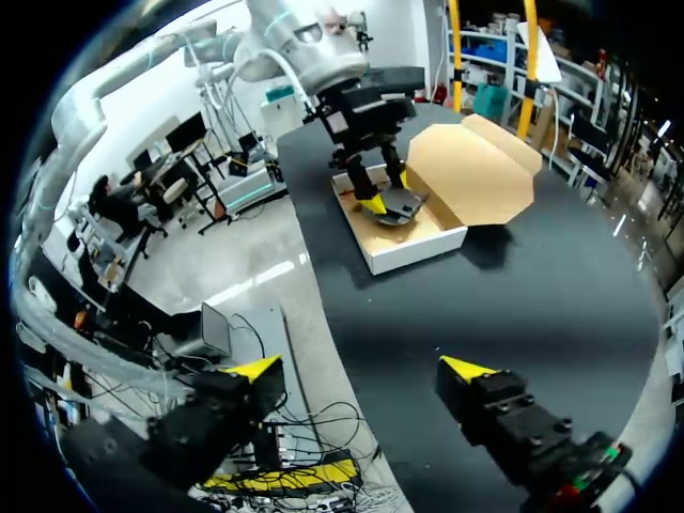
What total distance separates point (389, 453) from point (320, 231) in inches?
13.20

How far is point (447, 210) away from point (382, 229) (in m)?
0.106

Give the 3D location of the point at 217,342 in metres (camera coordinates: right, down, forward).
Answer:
(-0.650, 0.317, 0.860)

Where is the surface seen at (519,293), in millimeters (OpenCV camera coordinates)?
(230, 27, 257)

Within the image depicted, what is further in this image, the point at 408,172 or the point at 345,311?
the point at 408,172

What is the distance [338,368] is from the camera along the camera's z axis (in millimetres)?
940

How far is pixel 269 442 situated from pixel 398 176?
40.16 inches

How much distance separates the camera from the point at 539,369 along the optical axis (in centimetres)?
19.6

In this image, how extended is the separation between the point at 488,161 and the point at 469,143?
2.30 inches

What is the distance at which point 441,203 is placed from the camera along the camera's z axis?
31.9cm

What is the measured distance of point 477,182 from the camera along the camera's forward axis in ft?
0.923

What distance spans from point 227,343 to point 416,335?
1026 millimetres

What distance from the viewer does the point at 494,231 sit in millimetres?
320

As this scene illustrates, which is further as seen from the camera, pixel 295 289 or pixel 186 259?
pixel 186 259

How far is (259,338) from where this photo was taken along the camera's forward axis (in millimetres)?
976

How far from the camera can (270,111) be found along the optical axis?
6.830 feet

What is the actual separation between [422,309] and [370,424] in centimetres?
15.2

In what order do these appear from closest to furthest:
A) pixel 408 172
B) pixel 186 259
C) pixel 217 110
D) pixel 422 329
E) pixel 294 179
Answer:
pixel 422 329 < pixel 408 172 < pixel 294 179 < pixel 217 110 < pixel 186 259

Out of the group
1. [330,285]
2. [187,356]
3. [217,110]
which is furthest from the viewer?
[217,110]

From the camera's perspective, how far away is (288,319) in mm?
1112

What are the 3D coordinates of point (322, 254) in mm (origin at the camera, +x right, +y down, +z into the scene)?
(-54, -29, 337)

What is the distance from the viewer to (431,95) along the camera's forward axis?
8.177ft

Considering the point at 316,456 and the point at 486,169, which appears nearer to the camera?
the point at 486,169
